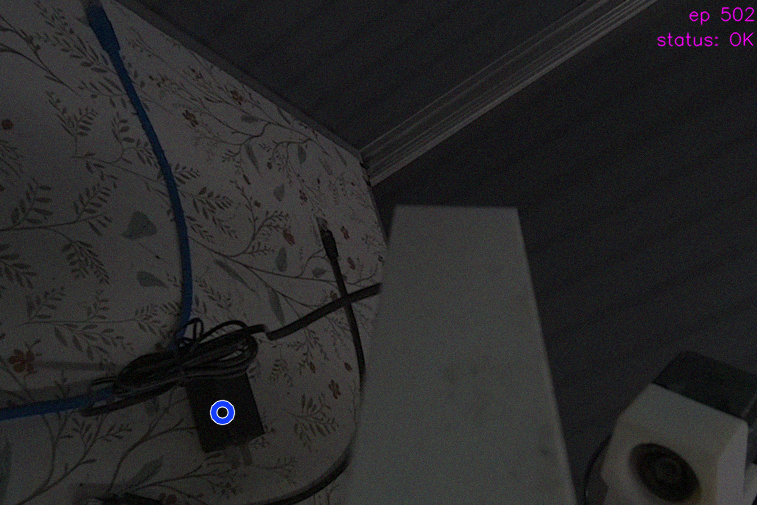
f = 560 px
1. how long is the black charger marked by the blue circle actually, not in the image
6 cm
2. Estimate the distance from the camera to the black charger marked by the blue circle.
36 cm
